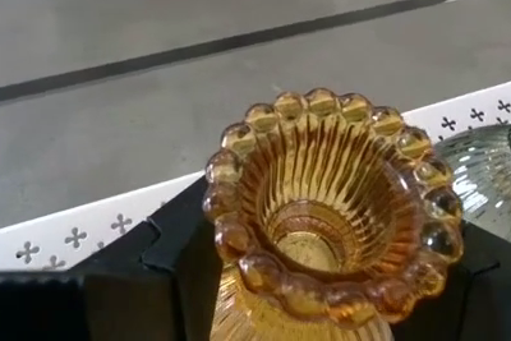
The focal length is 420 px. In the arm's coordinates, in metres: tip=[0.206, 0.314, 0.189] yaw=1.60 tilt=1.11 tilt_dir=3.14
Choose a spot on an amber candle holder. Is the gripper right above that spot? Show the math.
Amber candle holder: pixel (332, 206)
Spot straight below the gripper: (293, 187)
Offset right in the image ≈ 0.007 m
Offset up in the image ≈ -0.011 m
Image right, in the arm's axes = (cos(yaw), sin(yaw)) = (cos(1.60), sin(1.60)) = (-0.029, 1.000)
Image up, in the arm's axes = (-sin(yaw), cos(yaw)) = (-1.000, -0.029)
Move = offset right × image right + offset up × image up = 0.007 × (-0.029, 1.000) + (-0.011) × (-1.000, -0.029) = (0.011, 0.007) m
New position = tip + move = (0.206, 0.314) + (0.011, 0.007) = (0.217, 0.321) m
Distance to move = √(0.011² + 0.007²) = 0.013 m
Lined up (within 0.02 m)? 0.013 < 0.02, so yes
